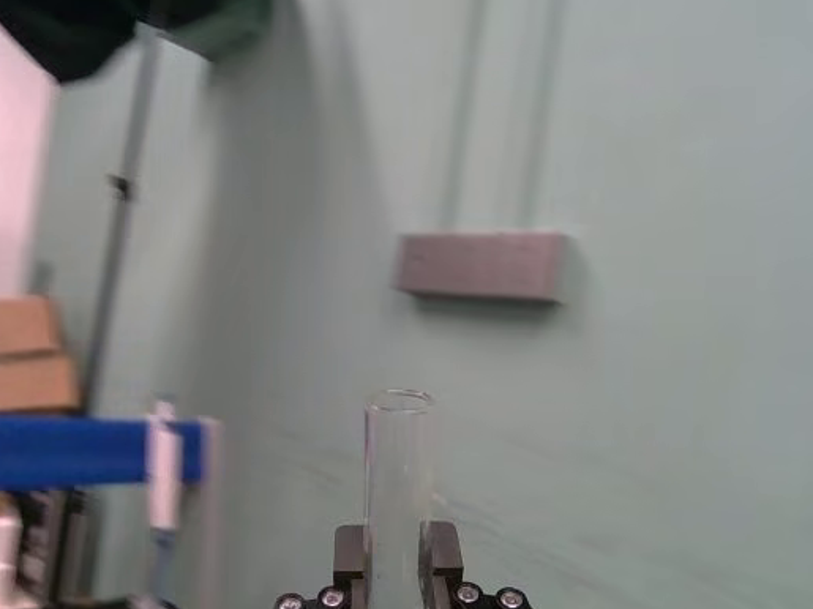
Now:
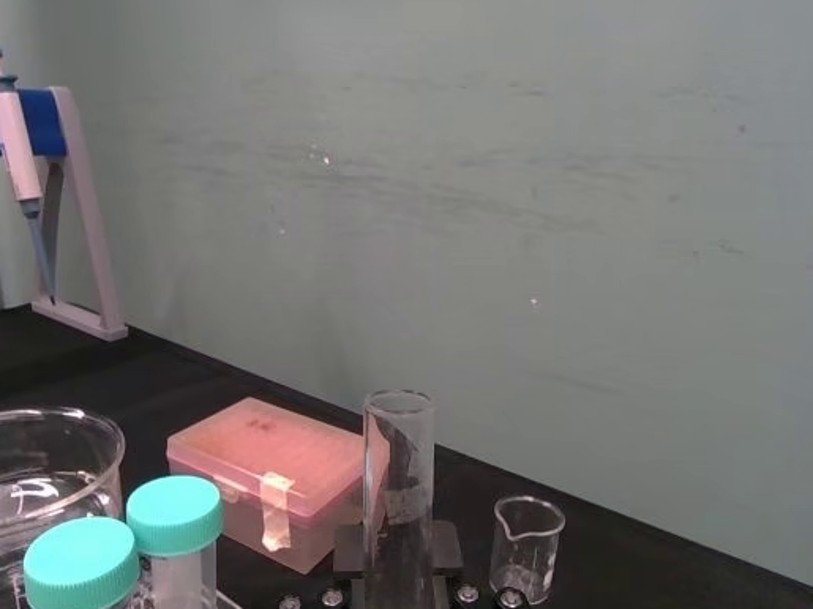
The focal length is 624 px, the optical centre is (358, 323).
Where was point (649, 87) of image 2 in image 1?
[781, 516]
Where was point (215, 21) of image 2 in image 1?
[353, 348]
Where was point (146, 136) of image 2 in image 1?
[271, 427]
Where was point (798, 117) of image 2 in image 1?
out of view
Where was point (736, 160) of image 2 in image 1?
out of view
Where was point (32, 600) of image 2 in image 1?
out of view
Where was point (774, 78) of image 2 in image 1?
out of view
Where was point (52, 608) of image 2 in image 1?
out of view
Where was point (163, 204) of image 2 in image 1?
[273, 492]
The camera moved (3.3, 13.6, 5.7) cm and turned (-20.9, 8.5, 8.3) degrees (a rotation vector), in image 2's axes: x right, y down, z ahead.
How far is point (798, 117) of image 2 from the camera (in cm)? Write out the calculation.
Match in image 1: out of view, so can't triangulate
Depth by eye: about 55.4 cm
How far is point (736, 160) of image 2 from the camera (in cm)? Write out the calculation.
Match in image 1: out of view, so can't triangulate
Depth by eye: about 58.9 cm
